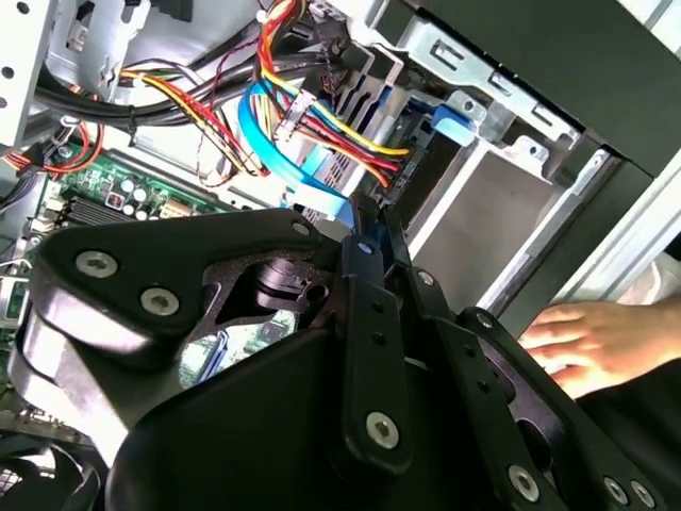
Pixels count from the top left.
How far is the point at [158, 402] away from the point at [600, 316] (inches)? Roughly is fine. Use a full sentence.

In the real scene, the point at [158, 402] and the point at [600, 316] are separated by 18 in, point to point.

For this photo, is the point at [600, 316] or the point at [232, 422] closer to the camera? Use a full sentence.

For the point at [600, 316] versus the point at [232, 422], closer to the camera is the point at [232, 422].

Please compare the point at [231, 155] and the point at [66, 407] and say which is nearer to the camera. Use a full sentence.

Comparing how far the point at [231, 155] and the point at [66, 407] are from the camera, the nearer is the point at [66, 407].

